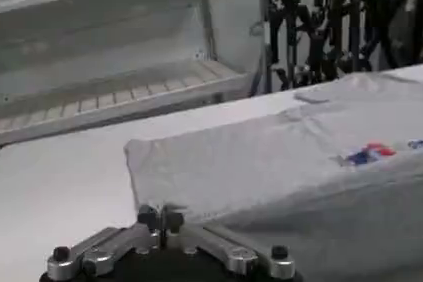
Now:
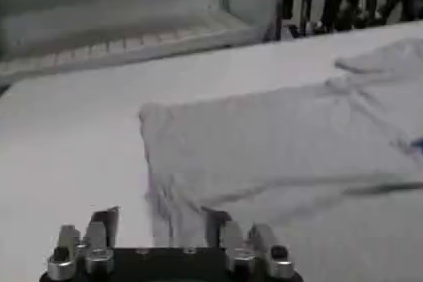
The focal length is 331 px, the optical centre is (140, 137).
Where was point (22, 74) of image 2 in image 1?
[10, 134]
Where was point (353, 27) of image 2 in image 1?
[338, 70]
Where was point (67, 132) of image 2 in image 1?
[57, 208]
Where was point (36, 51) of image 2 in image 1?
[24, 108]
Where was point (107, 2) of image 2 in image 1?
[95, 56]
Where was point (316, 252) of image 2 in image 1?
out of view
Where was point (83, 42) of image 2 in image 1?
[72, 96]
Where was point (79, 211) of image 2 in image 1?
out of view
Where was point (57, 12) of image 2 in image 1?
[45, 68]
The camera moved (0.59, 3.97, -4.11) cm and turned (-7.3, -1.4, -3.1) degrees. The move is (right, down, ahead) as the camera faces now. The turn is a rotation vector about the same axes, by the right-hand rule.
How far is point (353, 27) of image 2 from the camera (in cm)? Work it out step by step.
Match in image 1: (338, 70)
Lens distortion: small
With the camera's turn undone = (338, 70) rotated by (7.3, 1.4, 3.1) degrees = (361, 35)
Shift in x = 361 - 353 = 8 px, too small to triangulate
Depth ~ 120.4 cm
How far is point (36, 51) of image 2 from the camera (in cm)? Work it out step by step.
Match in image 1: (24, 108)
Lens distortion: small
With the camera's turn undone = (24, 108) rotated by (7.3, 1.4, 3.1) degrees = (34, 59)
Shift in y = 59 - 51 = 8 px, too small to triangulate
Depth ~ 121.0 cm
